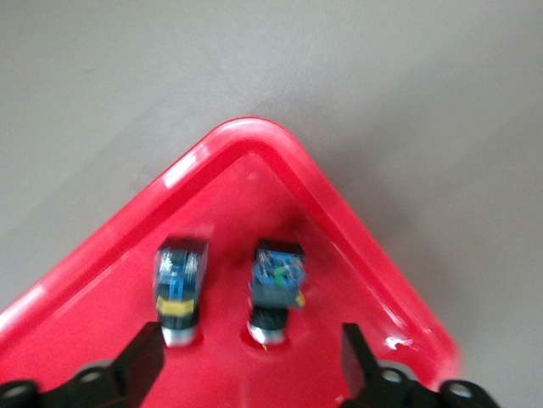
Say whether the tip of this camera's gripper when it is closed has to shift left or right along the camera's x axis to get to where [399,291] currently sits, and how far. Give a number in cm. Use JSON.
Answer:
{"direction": "right", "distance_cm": 9.5}

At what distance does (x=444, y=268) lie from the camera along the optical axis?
26.5 centimetres

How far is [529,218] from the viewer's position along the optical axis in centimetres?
25.8

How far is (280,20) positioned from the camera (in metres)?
0.213

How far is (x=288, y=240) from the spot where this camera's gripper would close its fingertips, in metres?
0.093

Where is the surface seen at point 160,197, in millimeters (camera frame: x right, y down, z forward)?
(-71, -6, 206)

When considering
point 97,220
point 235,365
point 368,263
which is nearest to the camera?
point 368,263

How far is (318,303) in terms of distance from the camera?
0.262m

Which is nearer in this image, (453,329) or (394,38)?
(394,38)

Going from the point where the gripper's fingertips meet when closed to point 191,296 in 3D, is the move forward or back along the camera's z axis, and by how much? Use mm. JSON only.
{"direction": "forward", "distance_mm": 50}

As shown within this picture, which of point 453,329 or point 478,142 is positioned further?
point 453,329

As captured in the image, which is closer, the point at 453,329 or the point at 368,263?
the point at 368,263

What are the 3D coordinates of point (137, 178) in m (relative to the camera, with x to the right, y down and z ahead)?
(-0.097, -0.021, 0.234)

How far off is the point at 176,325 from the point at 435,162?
0.217 metres

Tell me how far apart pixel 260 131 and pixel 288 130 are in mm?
33

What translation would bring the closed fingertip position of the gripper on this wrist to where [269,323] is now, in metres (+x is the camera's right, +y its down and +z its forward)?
(0.007, 0.019, 0.067)

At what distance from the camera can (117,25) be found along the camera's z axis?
0.685ft

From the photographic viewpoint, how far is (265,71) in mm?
220

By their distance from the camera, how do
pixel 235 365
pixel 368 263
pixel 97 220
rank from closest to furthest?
pixel 368 263 < pixel 97 220 < pixel 235 365

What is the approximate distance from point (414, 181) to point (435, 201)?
2.4 cm

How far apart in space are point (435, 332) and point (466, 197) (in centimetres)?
10.3

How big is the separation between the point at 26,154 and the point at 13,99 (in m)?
0.036

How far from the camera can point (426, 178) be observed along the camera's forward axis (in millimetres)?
245

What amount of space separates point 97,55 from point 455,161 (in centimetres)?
25.9

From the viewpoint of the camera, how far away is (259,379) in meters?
0.279

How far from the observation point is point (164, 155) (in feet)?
0.758

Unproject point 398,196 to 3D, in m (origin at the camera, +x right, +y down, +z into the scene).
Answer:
(0.094, -0.008, 0.247)
